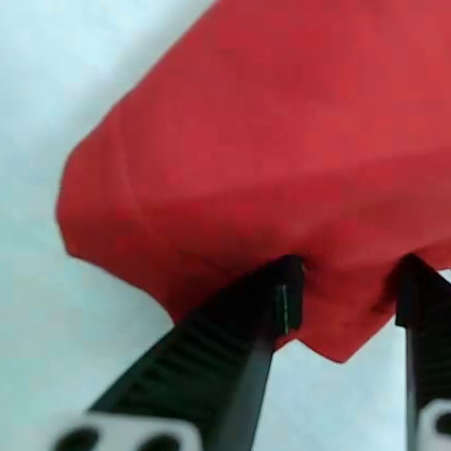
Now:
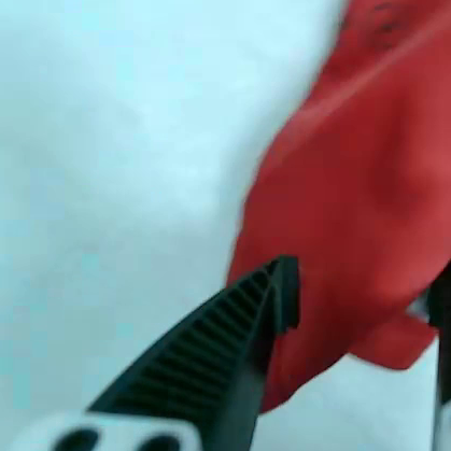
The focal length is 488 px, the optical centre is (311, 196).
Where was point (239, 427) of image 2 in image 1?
on the gripper
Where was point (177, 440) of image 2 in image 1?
on the gripper
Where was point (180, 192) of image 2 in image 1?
hidden
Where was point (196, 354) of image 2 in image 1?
on the gripper
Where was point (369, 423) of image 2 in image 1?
out of view
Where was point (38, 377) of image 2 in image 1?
out of view
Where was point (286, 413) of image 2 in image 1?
out of view
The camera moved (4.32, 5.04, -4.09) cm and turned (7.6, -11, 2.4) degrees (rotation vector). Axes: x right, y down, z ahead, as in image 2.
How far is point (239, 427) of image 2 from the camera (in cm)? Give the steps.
Match in image 1: it moves with the camera, so can't triangulate
Depth by eye ≈ 9.0 cm
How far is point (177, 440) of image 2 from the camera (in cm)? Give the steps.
Match in image 1: it moves with the camera, so can't triangulate
Depth by eye ≈ 7.2 cm
